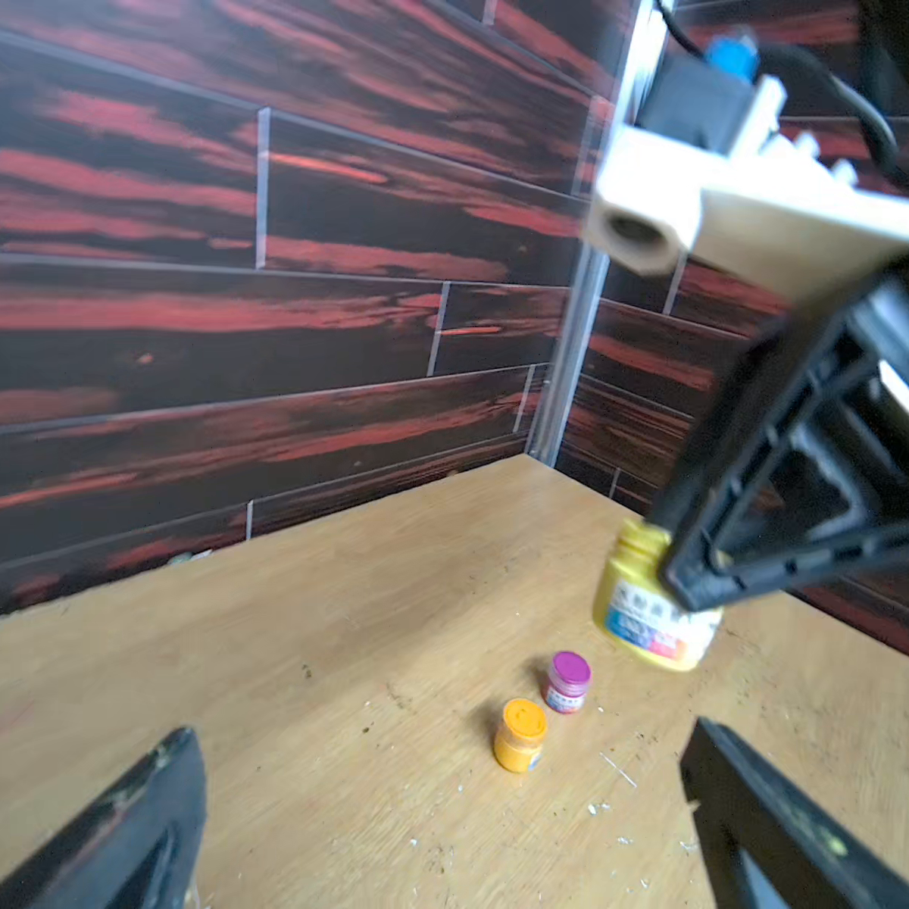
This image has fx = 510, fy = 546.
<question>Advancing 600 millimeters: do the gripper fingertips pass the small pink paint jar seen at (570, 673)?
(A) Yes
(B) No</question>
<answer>(A)</answer>
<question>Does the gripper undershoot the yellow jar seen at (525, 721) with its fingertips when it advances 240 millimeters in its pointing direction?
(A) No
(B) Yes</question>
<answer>(A)</answer>
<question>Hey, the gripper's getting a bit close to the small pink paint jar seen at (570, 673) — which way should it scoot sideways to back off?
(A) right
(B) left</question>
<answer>(B)</answer>
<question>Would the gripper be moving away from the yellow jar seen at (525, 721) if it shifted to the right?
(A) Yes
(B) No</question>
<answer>(B)</answer>
